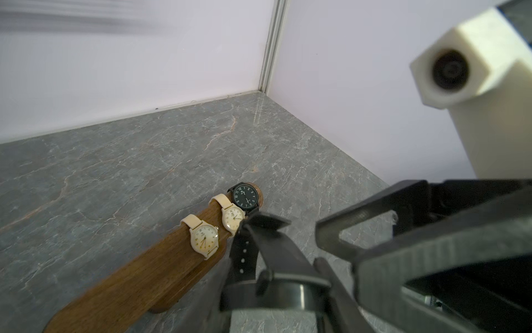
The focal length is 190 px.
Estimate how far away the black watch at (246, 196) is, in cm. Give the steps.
Real span ≈ 3.8 cm
Edge pixels: (237, 206), (254, 188)
Span in pixels = √((254 − 237)² + (206 − 188)²) = 25 px
Distance from the camera = focal length × real span / span in pixels = 190 × 3.8 / 25 = 28.9 cm
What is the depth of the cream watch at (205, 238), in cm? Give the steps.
Real span ≈ 5.0 cm
Edge pixels: (195, 215), (212, 254)
Span in pixels = √((212 − 195)² + (254 − 215)²) = 43 px
Distance from the camera = focal length × real span / span in pixels = 190 × 5.0 / 43 = 22.1 cm
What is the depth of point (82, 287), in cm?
23.8
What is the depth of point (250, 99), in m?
0.693
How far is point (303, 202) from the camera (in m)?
0.421
